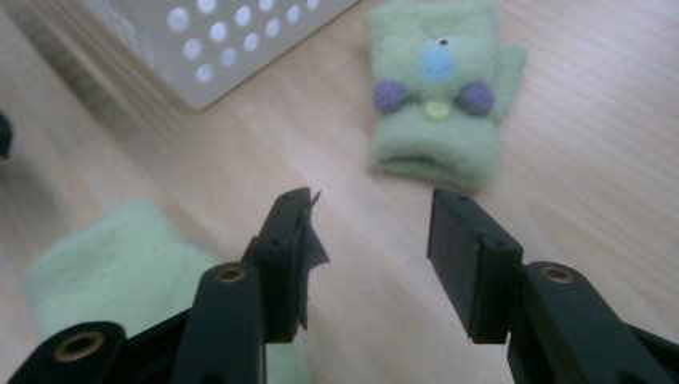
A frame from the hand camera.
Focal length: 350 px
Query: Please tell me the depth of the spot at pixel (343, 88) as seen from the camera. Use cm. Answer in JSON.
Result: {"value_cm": 19.5}
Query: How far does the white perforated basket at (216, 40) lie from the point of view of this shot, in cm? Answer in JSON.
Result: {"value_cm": 16.7}
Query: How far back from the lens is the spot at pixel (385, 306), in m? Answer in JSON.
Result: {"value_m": 0.143}
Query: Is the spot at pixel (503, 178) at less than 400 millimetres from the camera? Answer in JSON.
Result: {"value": true}
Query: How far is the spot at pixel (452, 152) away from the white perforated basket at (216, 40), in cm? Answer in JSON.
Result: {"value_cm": 12.3}
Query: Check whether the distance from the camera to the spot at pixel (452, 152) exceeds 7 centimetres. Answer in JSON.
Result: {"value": true}
